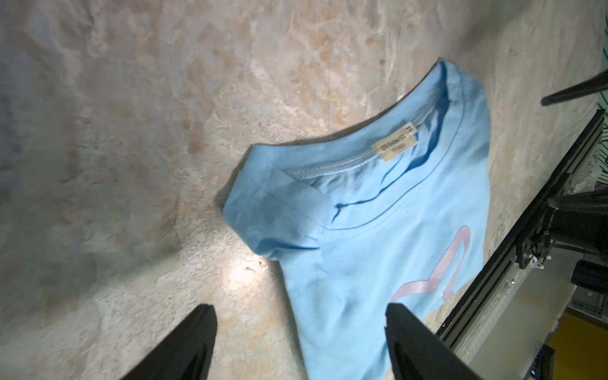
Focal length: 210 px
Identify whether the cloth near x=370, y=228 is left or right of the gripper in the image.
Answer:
Right
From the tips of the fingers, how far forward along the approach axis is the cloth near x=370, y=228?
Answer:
Around 7.3 centimetres
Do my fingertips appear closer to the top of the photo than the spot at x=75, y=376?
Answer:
Yes
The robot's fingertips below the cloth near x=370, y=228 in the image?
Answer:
Yes
